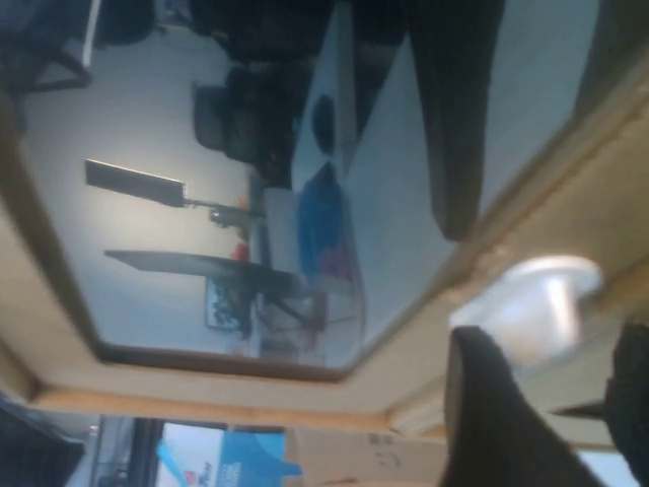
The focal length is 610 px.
am i right that the surface at (245,448) is further from camera than the surface at (113,464)
no
Need the closer of the surface at (237,265) and the surface at (491,376) to the camera. Tell me briefly.
Should be the surface at (491,376).
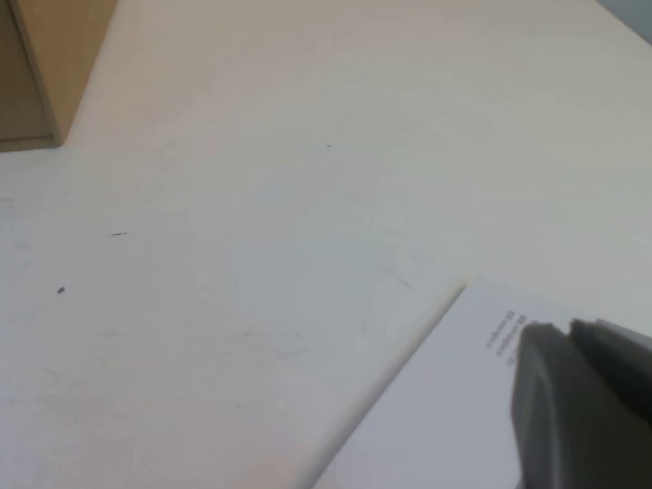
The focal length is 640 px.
am i right that the surface at (536,451) is further from camera than the surface at (120,214)
no
Need the closer of the surface at (26,266) and the surface at (634,8) to the camera. Tell me briefly.
Should be the surface at (26,266).
